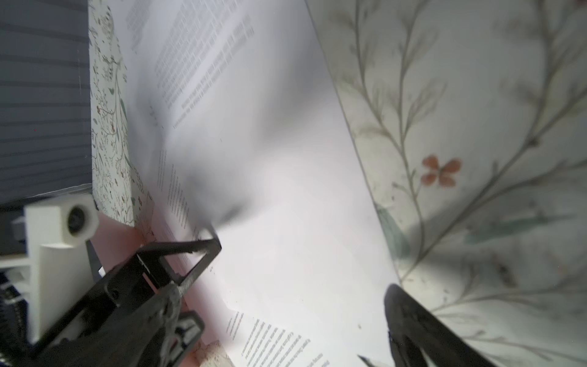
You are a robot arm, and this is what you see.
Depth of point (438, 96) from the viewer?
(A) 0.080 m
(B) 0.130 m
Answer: (A)
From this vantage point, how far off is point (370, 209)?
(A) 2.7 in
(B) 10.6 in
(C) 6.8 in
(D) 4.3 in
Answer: (D)
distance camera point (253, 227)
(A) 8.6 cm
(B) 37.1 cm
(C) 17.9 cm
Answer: (C)
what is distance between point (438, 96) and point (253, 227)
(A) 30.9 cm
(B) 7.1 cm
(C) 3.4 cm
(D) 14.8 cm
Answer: (D)
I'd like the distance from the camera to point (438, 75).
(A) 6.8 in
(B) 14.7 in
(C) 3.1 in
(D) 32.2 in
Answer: (C)
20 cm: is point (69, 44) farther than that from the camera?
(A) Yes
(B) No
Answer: (A)
